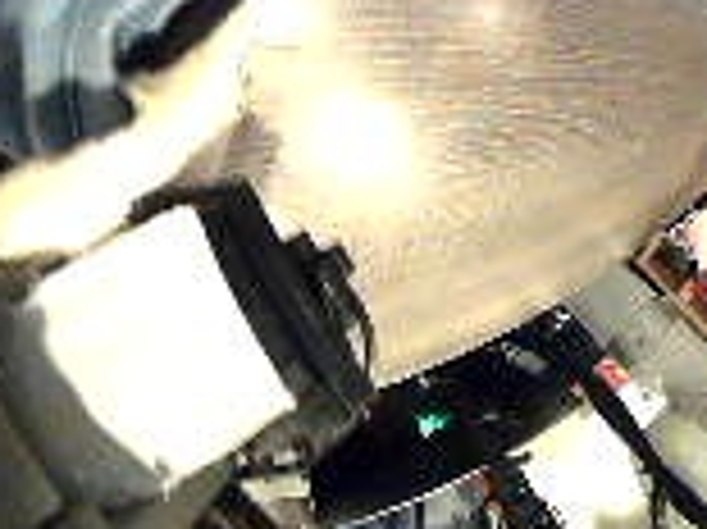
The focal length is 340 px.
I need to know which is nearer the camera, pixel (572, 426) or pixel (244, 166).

Pixel (244, 166), by the look of it.

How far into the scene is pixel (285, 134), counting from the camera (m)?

I'd estimate 0.072 metres.

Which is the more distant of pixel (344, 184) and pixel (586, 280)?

Pixel (586, 280) lies farther out.

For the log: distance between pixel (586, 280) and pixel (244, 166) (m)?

Close to 0.277 metres.

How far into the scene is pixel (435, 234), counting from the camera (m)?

It's 0.120 metres away.

